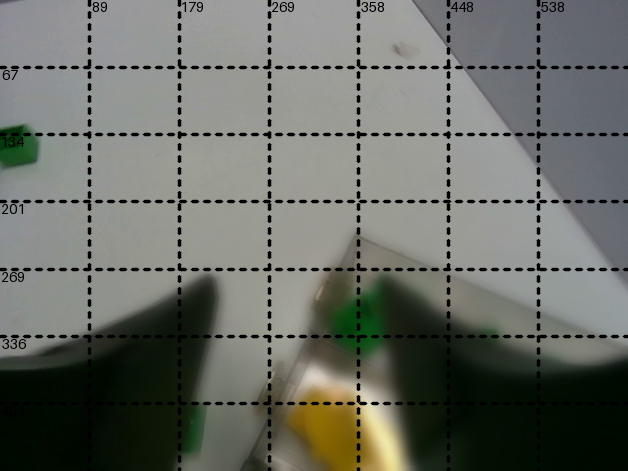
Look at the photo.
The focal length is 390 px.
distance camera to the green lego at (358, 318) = 27.1 cm
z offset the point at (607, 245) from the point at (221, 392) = 4.4 cm
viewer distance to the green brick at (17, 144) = 37.5 cm
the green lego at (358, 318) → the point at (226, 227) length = 15.4 cm
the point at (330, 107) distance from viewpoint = 41.7 cm
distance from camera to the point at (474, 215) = 35.6 cm
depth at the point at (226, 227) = 35.3 cm
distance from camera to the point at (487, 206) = 36.1 cm
